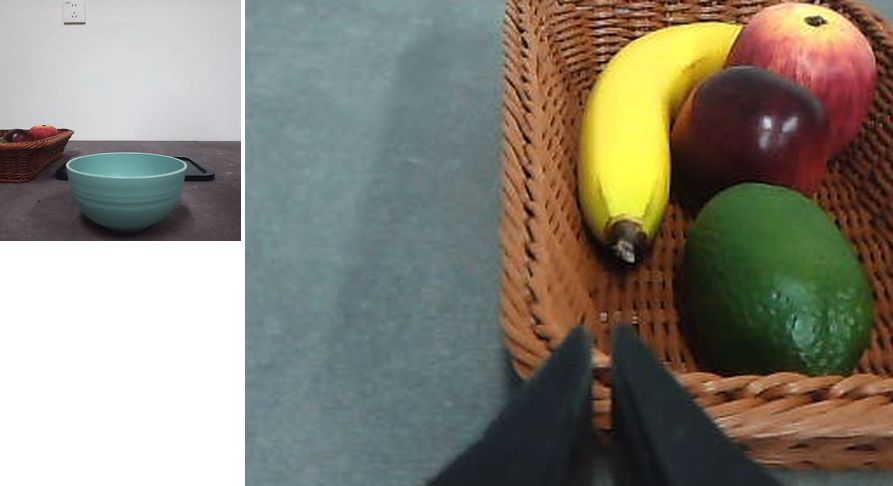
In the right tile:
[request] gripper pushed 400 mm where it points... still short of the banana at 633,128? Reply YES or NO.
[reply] NO
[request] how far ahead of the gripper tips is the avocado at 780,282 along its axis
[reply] The avocado at 780,282: 107 mm.
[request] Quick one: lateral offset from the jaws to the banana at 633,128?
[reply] About 11 mm to the right, I think.
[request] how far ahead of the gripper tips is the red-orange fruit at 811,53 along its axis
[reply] 223 mm forward.
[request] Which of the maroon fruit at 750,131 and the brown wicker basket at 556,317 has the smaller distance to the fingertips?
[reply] The brown wicker basket, it's closer.
